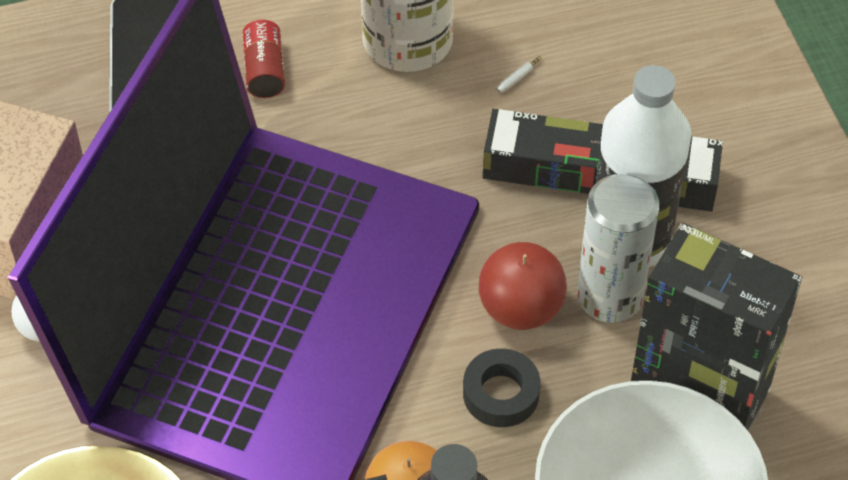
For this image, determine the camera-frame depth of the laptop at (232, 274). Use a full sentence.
The laptop at (232, 274) lies at roughly 1.6 metres from the camera.
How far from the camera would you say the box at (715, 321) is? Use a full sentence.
The camera depth at the box at (715, 321) is 1.4 metres.
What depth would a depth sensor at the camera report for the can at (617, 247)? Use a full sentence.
The can at (617, 247) sits 1.5 metres from the camera.
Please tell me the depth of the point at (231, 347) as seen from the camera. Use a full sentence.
Seen from the camera, the point at (231, 347) lies at a depth of 1.5 metres.
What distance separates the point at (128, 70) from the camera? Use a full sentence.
Along the camera's viewing axis, the point at (128, 70) is 1.7 metres out.
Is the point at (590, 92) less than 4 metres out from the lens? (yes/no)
yes
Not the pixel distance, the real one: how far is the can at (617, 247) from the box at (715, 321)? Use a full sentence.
Measured point to point, the can at (617, 247) and the box at (715, 321) are 0.1 metres apart.
